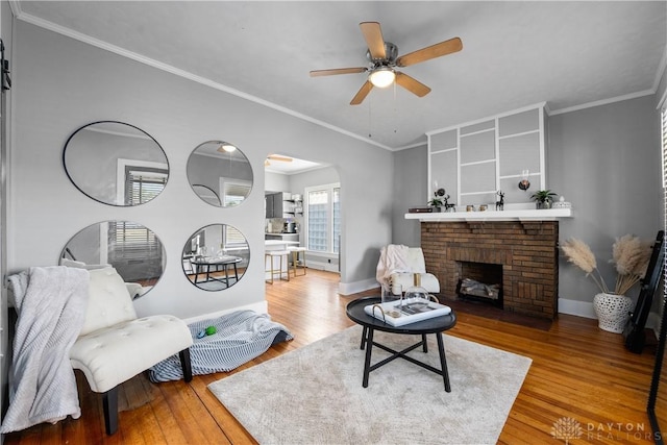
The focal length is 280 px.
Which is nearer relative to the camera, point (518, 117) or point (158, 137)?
point (158, 137)

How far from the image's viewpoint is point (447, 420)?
1.70m

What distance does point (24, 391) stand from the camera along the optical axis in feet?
5.07

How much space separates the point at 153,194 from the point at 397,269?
335cm

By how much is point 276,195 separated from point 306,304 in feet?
14.9

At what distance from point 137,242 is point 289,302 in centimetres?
223

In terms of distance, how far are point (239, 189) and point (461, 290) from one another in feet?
12.1

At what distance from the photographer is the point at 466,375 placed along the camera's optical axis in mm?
2186

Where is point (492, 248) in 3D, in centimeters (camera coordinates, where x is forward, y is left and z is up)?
(401, -230, -38)

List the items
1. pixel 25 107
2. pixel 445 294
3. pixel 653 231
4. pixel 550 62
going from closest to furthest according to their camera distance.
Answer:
pixel 25 107 < pixel 550 62 < pixel 653 231 < pixel 445 294

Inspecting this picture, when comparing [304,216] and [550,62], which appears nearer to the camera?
[550,62]

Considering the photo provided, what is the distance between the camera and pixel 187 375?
2123 mm

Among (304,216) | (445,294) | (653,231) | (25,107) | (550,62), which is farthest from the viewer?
(304,216)

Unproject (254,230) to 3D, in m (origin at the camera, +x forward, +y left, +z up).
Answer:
(3.49, 0.99, -0.10)

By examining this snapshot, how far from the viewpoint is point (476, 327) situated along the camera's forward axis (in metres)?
3.22

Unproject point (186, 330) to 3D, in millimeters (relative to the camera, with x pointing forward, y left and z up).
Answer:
(2047, 1090, -801)

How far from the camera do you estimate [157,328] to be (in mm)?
1931

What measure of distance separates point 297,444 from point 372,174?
4369 mm

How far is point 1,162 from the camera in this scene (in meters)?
1.59

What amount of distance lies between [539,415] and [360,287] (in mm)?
3308

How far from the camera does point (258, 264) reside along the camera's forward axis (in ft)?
11.6

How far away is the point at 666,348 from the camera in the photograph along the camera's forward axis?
7.55ft

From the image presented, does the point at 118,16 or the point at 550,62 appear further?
the point at 550,62
